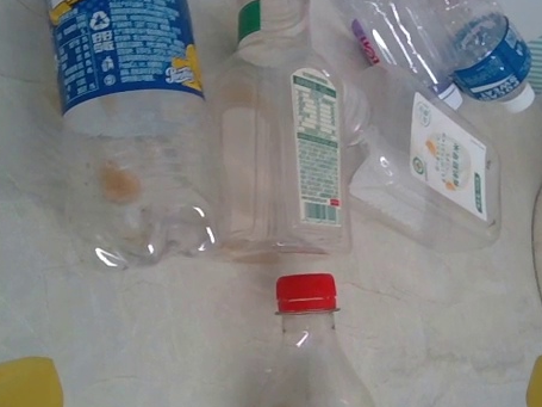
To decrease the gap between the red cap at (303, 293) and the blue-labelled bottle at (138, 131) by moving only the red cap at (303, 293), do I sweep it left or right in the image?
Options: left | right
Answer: left
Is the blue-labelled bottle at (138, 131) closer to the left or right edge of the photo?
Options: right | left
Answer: left
